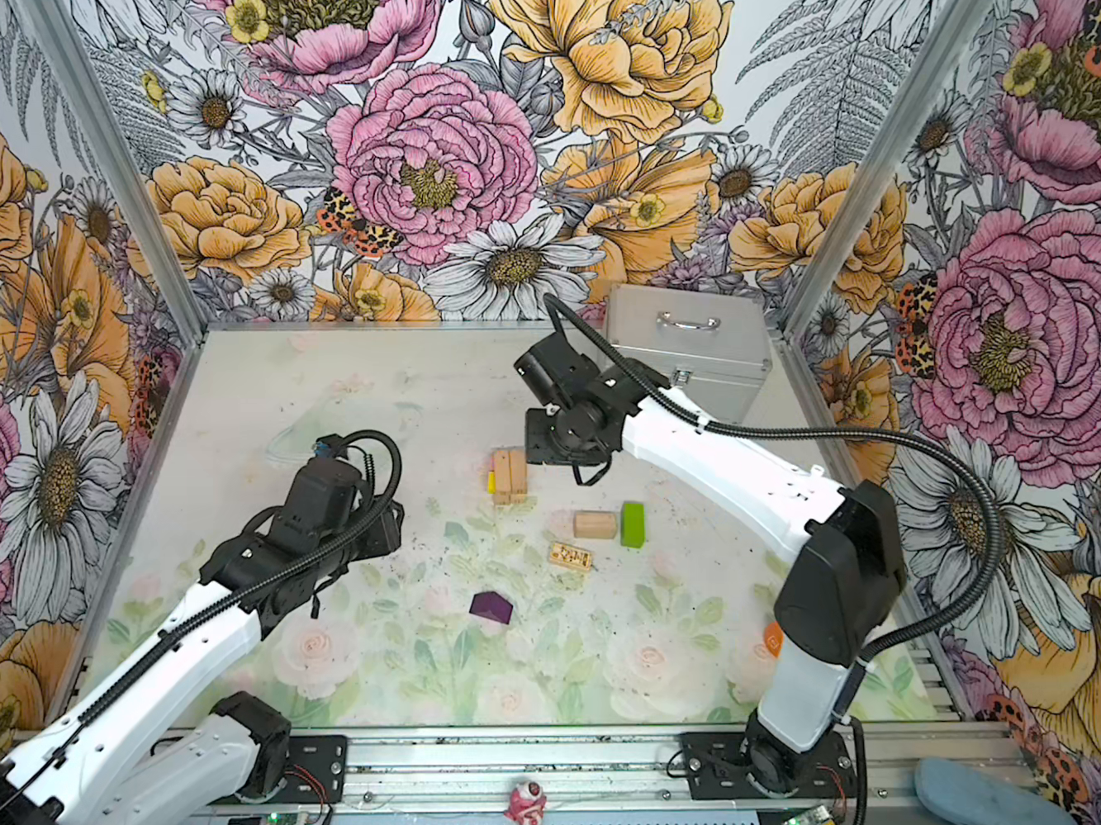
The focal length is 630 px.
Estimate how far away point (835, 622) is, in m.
0.47
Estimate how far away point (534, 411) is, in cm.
77.6
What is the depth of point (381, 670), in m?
0.83
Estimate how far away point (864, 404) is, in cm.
106.9
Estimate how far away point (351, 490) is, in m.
0.63
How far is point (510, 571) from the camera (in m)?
0.92
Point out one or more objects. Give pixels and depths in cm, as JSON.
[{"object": "cartoon printed wood block", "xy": [571, 557], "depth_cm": 91.7}, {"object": "green wood block", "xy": [633, 517], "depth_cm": 94.5}, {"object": "wide plain wood block", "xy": [588, 524], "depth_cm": 93.5}, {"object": "purple wood block", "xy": [495, 608], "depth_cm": 87.7}]
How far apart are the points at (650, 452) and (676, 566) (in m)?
0.43
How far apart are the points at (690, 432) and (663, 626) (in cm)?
44.0
